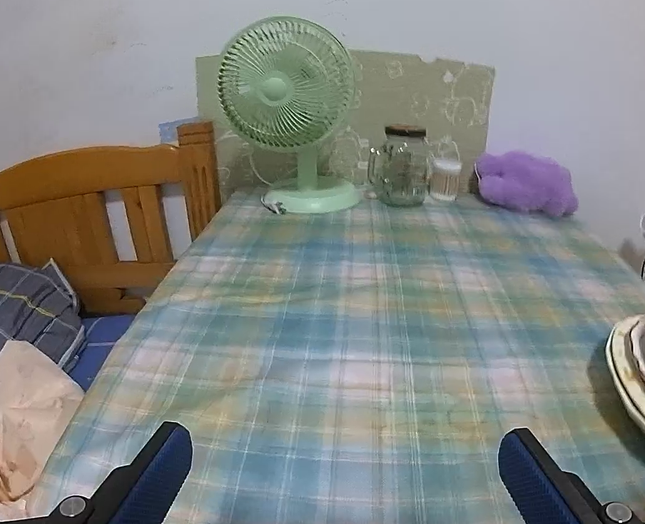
farther from lens, the surface at [411, 49] or the wooden bed at [89, 217]:
The wooden bed at [89, 217].
camera-to-surface at [305, 364] distance:
0.32 meters.
depth separation the surface at [244, 35] to the surface at [64, 265]:
0.39 meters.
nearer to lens (the surface at [54, 145] / the surface at [435, 486]):
The surface at [435, 486].
